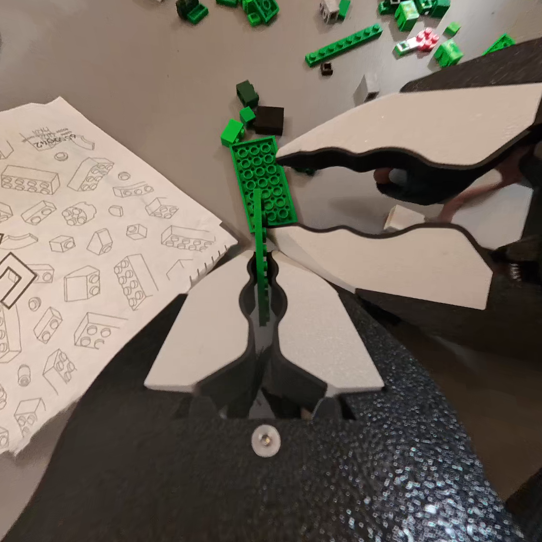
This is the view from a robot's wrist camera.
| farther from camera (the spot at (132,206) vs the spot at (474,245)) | the spot at (132,206) |
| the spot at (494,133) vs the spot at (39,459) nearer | the spot at (494,133) |
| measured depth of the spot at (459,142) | 3.4 inches |
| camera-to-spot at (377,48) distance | 7.5 inches |
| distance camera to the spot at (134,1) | 7.4 inches |
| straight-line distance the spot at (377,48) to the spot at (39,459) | 14.1 inches |
